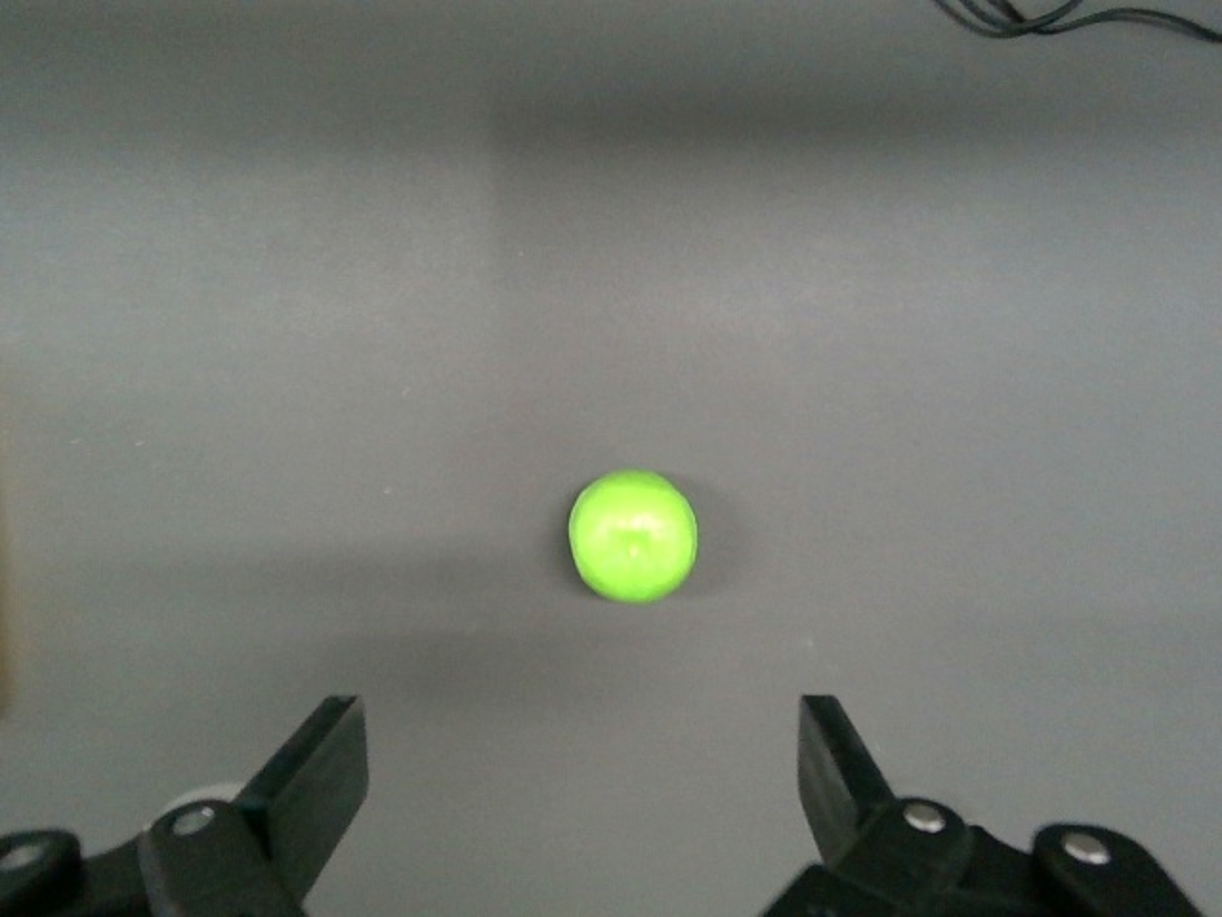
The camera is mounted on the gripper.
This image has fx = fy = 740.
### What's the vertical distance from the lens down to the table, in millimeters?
470 millimetres.

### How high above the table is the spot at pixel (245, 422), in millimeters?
0 millimetres.

